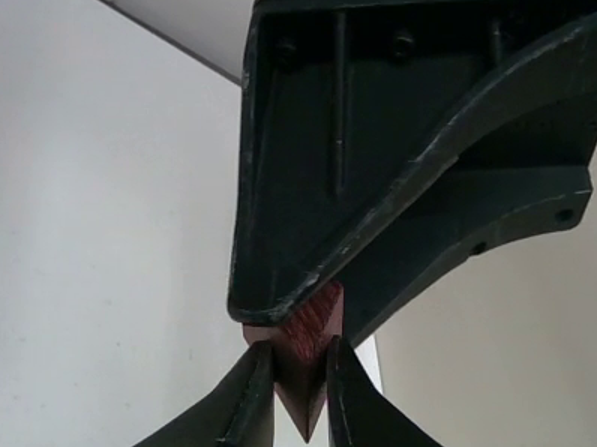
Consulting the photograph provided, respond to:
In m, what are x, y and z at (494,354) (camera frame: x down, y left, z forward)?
(0.138, -0.207, 0.607)

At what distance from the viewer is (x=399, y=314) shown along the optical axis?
2.385 feet

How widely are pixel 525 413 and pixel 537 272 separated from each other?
5.73 inches

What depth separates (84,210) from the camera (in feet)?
1.75

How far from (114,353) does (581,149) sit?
0.40m

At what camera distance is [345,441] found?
0.08m

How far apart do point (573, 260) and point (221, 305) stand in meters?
0.35

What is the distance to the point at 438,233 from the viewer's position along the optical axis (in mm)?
187

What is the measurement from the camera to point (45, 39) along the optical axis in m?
0.60

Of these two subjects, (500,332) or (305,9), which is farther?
(500,332)

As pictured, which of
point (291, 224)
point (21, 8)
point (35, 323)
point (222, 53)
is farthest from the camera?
point (222, 53)

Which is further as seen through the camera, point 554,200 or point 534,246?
point 534,246

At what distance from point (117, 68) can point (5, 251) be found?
0.27 metres

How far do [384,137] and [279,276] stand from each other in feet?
0.15

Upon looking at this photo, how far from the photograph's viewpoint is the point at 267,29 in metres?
0.16

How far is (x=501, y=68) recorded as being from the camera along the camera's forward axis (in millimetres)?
143

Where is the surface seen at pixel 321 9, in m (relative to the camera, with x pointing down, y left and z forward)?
(-0.054, -0.006, 0.155)

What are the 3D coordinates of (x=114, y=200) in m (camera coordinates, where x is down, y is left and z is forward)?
(-0.021, 0.170, 0.562)

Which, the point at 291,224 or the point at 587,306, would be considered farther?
the point at 587,306

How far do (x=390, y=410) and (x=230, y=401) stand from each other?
27mm

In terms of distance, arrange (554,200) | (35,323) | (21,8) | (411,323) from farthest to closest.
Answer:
1. (411,323)
2. (21,8)
3. (35,323)
4. (554,200)

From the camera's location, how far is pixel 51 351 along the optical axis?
0.45 meters

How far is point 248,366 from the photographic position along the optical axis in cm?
12.1
